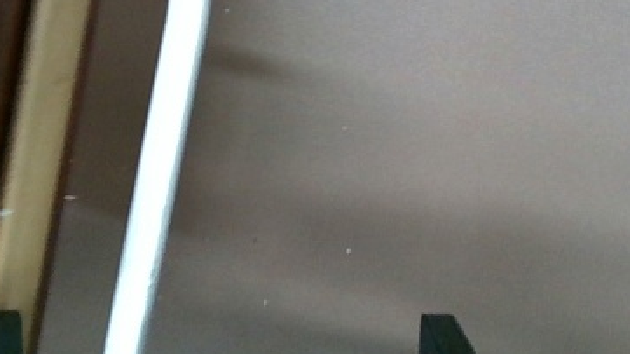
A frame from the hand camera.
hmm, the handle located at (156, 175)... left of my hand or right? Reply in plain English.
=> The handle located at (156, 175) lies to the gripper's left.
